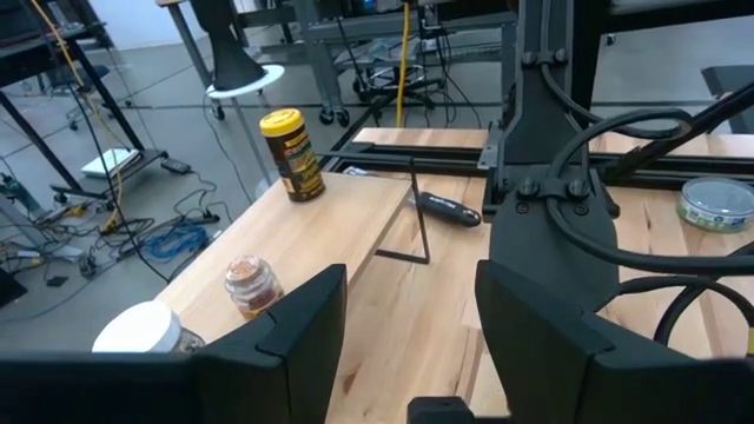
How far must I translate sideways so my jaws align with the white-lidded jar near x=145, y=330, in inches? Left by 6 in
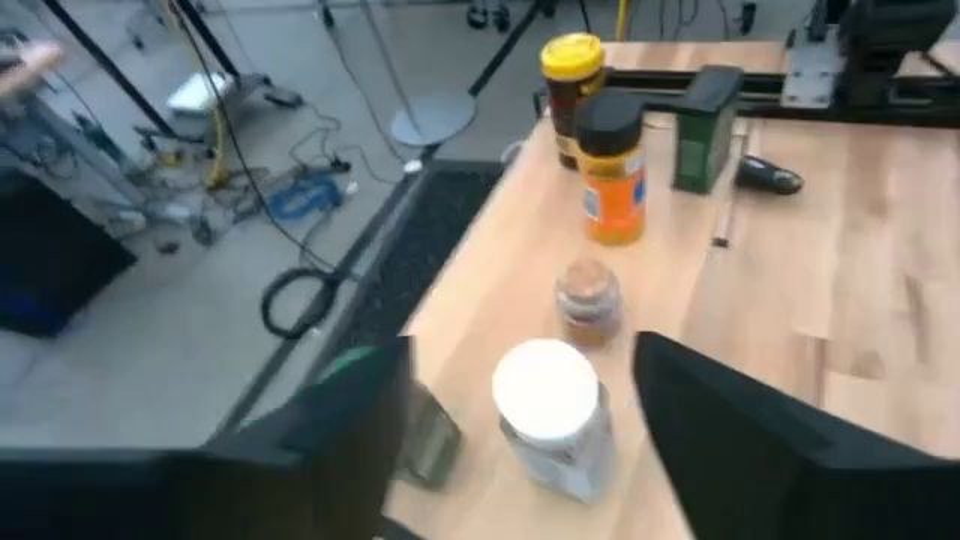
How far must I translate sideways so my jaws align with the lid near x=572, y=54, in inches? Right by 2 in
